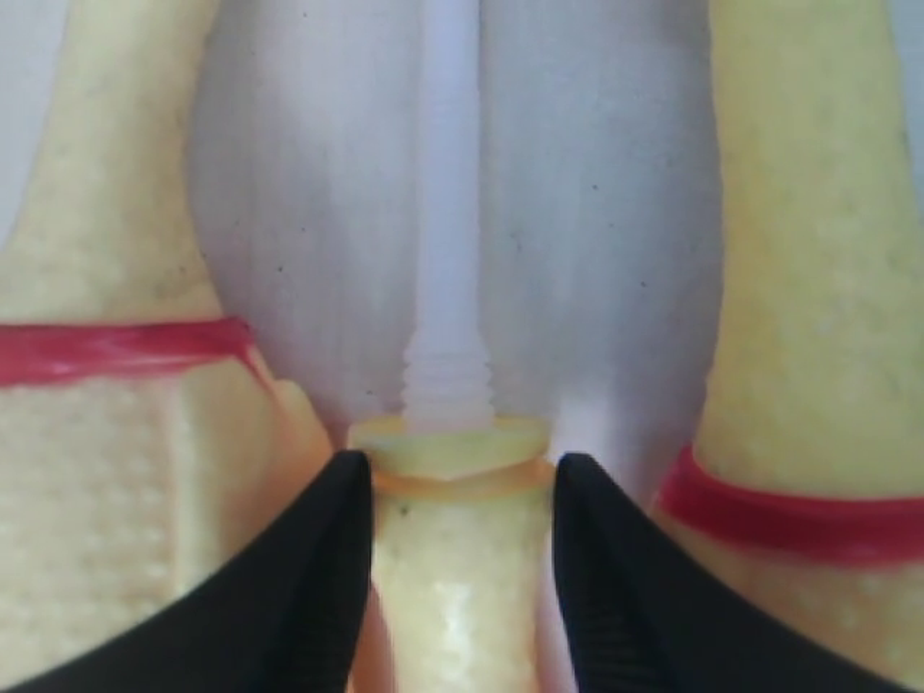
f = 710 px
what in-plane offset gets the end effector aligned with the white ribbed tube located at (x=448, y=376) in the wrist cam view
4 mm to the left / 9 mm up.
What is the depth gap between the gripper fingertips and the white ribbed tube located at (x=448, y=376), along the approach direction only?
(1) 30 mm
(2) 4 mm
(3) 16 mm
(4) 8 mm
1
